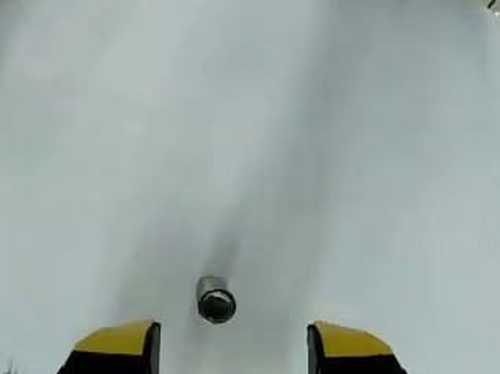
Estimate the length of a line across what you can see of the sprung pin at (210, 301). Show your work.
True size ≈ 1.5 cm
Edge pixels: (196, 310), (229, 290)
Size in the image = √((229 − 196)² + (310 − 290)²) = 39 px
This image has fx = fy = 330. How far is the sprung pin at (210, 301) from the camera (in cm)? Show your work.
Depth = focal length × true size ÷ size in the image = 330 × 1.5 ÷ 39 = 12.7 cm
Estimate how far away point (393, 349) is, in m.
0.18
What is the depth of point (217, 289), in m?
0.13
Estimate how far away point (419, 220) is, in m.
0.20
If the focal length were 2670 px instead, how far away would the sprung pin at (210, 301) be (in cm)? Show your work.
Depth = focal length × true size ÷ size in the image = 2670 × 1.5 ÷ 39 = 102.7 cm
